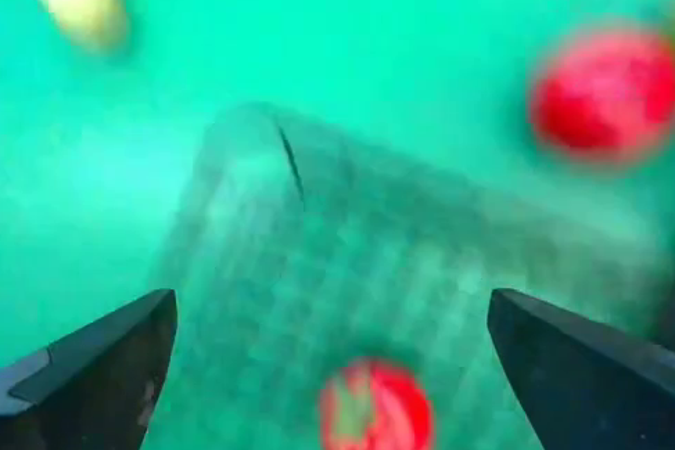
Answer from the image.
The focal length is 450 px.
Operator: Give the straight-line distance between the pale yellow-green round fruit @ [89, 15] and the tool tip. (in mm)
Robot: Around 275 mm
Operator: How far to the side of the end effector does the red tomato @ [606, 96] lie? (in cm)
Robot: Right: 15.7 cm
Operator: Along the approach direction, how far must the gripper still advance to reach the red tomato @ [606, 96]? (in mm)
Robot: Around 162 mm
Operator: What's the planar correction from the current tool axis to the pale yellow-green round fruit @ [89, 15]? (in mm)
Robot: Left: 146 mm, up: 89 mm
